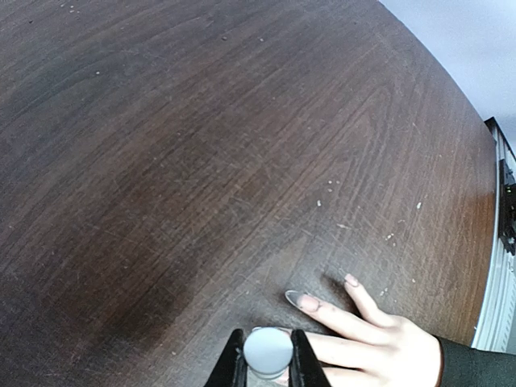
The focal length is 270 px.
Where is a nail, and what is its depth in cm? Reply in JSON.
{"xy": [303, 301], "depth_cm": 14.9}
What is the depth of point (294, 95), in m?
0.219
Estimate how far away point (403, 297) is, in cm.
20.5
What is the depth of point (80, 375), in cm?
10.6
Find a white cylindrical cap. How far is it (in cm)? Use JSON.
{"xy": [268, 347], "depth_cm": 7.6}
